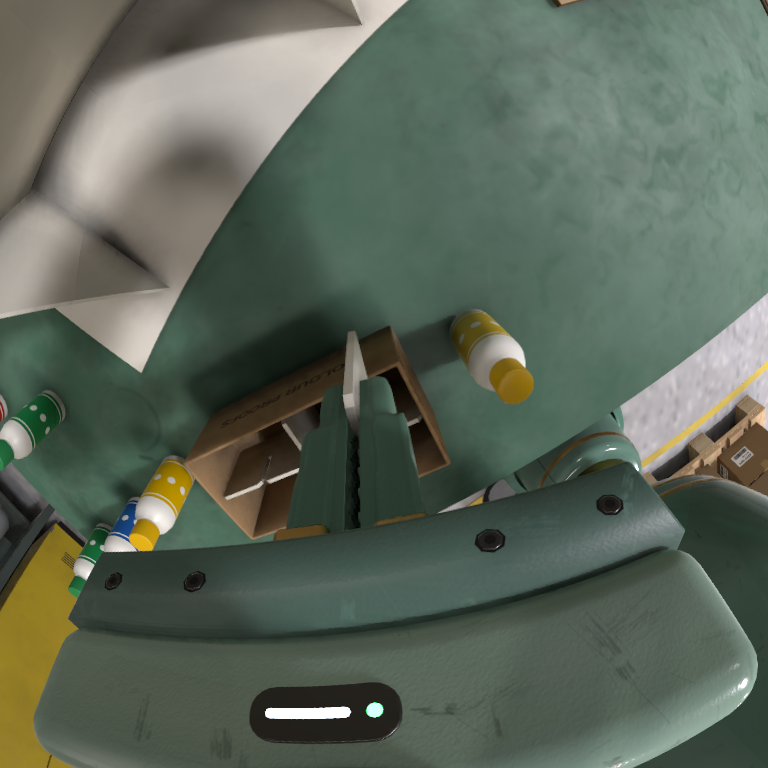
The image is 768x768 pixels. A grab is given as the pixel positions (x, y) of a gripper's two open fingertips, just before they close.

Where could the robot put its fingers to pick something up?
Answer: [[461, 389], [530, 334]]

